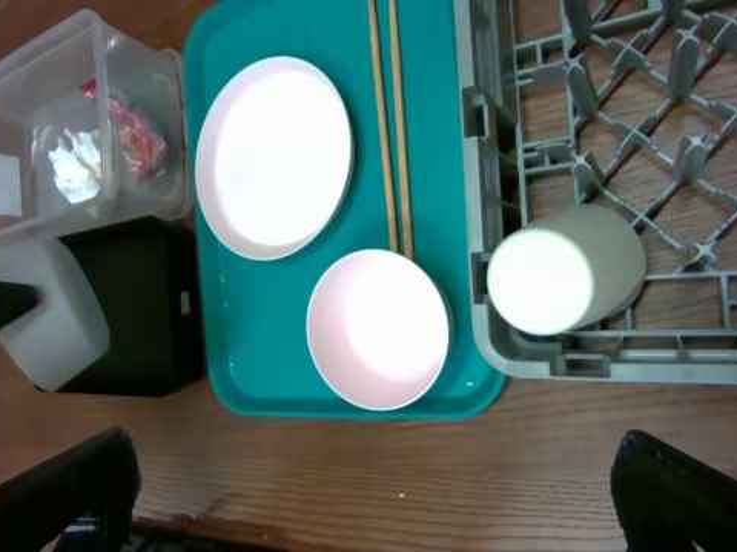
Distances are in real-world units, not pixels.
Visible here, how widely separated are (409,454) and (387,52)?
1.101 feet

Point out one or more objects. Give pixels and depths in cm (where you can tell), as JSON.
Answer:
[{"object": "crumpled paper", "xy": [76, 161], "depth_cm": 57.8}, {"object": "clear tub", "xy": [40, 92]}, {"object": "white cup", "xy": [553, 276], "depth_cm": 25.0}]

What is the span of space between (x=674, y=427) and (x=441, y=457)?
0.551 ft

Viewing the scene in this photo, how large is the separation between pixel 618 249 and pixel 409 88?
0.221 metres

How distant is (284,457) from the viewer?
479 mm

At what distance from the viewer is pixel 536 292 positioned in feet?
0.840

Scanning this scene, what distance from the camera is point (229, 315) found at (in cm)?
51.1

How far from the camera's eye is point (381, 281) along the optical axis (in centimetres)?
39.9

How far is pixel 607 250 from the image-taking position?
0.850 feet

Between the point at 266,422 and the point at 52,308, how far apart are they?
230mm

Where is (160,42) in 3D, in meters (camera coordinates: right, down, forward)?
(-0.238, -0.268, 0.567)

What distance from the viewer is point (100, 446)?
0.277 ft

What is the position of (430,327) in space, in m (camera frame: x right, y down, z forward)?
(0.048, 0.040, 0.385)

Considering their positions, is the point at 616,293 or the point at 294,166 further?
the point at 294,166

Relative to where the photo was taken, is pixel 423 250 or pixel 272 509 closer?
pixel 423 250

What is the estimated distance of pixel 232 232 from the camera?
49.2 centimetres

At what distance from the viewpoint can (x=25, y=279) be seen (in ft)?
1.067

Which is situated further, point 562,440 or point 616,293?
point 562,440
